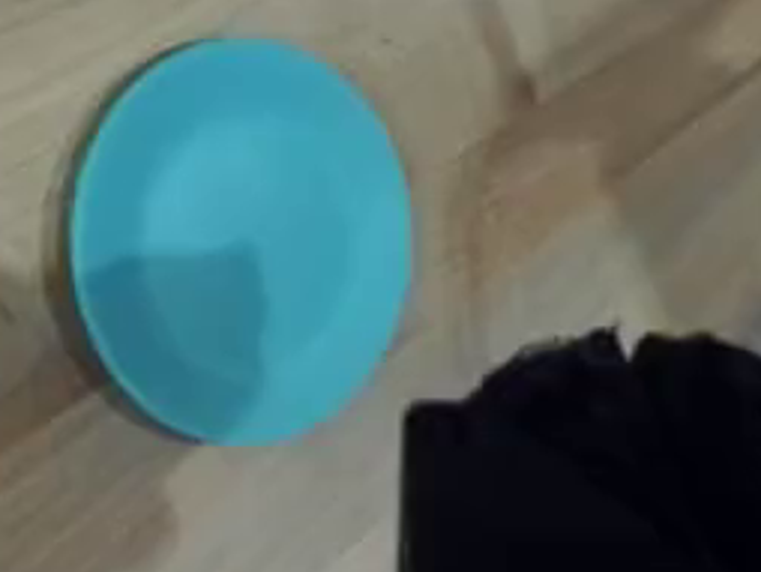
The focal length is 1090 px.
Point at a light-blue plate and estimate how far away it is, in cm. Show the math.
Pixel: (244, 205)
Edge pixels: (241, 40), (241, 441)
Apparent size = 441 − 40 = 401 px
Physical size ≈ 11.4 cm
Depth = focal length × physical size / apparent size = 1090 × 11.4 / 401 = 31.0 cm
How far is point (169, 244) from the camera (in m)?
0.297
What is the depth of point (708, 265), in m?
0.475
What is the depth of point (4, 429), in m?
0.272
